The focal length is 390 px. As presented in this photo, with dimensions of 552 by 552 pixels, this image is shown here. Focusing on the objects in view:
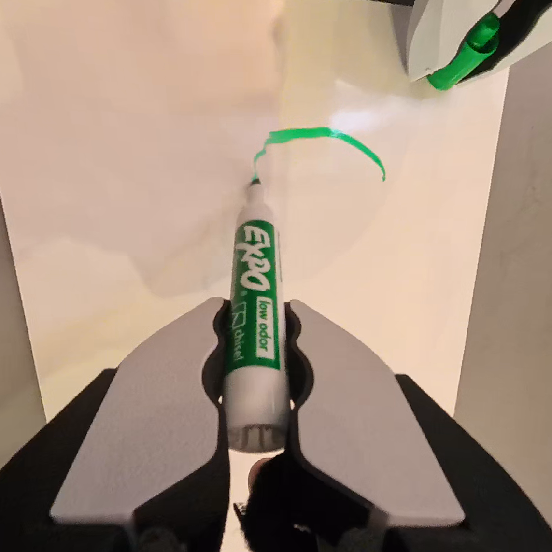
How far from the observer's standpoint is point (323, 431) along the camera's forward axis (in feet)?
0.247

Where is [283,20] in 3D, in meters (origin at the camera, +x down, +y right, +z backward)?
(-0.101, 0.002, -0.175)

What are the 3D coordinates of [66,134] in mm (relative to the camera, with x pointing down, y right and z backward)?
(-53, -81, -156)

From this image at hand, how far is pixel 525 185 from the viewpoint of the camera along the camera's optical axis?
8.95 inches

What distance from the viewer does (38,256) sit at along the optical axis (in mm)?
158

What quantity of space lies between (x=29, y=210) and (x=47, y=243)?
0.045 ft

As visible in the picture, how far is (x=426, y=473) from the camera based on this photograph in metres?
0.067

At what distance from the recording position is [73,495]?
0.059 m

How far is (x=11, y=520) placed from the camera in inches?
2.16

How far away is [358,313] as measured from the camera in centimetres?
20.8

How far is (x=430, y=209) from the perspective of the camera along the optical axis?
21.1 centimetres

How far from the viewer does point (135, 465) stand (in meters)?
0.065

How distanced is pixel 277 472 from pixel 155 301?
0.100 m

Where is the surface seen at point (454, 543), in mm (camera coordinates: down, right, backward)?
(42, 28, -56)
